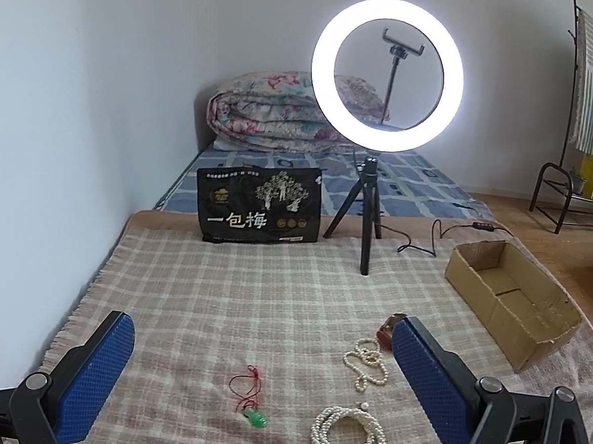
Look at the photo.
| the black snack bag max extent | 233 millimeters |
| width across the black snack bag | 143 millimeters |
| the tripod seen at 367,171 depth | 521 millimeters |
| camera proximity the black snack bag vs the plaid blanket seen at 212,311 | the plaid blanket |
